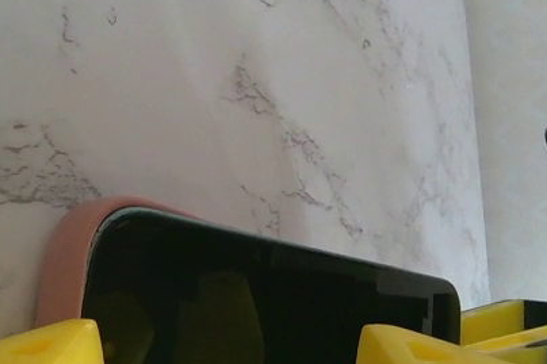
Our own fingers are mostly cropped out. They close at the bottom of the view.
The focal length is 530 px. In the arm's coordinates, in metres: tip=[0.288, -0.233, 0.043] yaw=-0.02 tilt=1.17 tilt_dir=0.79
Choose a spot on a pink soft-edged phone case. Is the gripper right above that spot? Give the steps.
Pink soft-edged phone case: at (62, 268)
Going straight down, the gripper lands at: (150, 344)
Offset right in the image ≈ -0.016 m
Offset up in the image ≈ 0.015 m
Image right, in the arm's axes = (cos(yaw), sin(yaw)) = (cos(-0.02), sin(-0.02)) = (1.000, -0.020)
Image up, in the arm's axes = (-sin(yaw), cos(yaw)) = (0.020, 1.000)
Move = offset right * image right + offset up * image up = -0.016 * (1.000, -0.020) + 0.015 * (0.020, 1.000) = (-0.016, 0.015) m
Target = tip + move = (0.288, -0.233) + (-0.016, 0.015) = (0.272, -0.218) m
Length of the move = sqrt((-0.016)^2 + 0.015^2) = 0.022 m
Lined up (within 0.02 m)? 0.022 >= 0.02, so no
